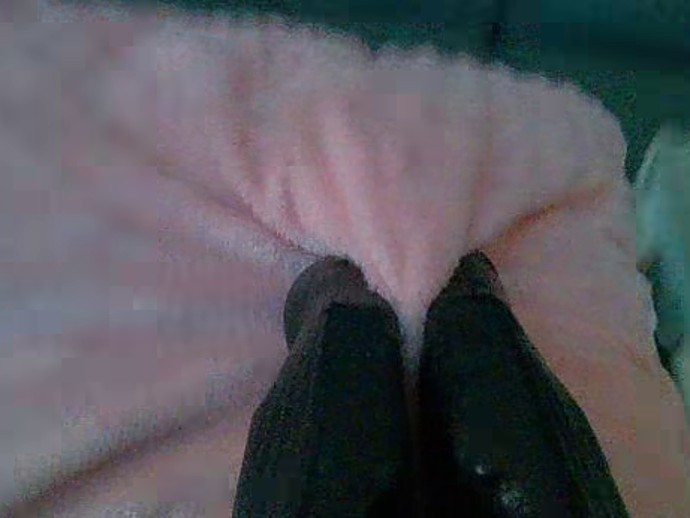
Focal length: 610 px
Input: What distance is the spot at (548, 262) from the camera at, in cm? Digits only.
Output: 11.4
Input: the spot at (413, 325) further from lens than the spot at (87, 312)
Reply YES or NO.
Output: NO
Input: What depth would a depth sensor at the camera report for the spot at (42, 240), in cm? Digits only.
Output: 11.3
Input: How far away from the viewer does the spot at (2, 412) sit, in cm? Digits only.
Output: 8.9
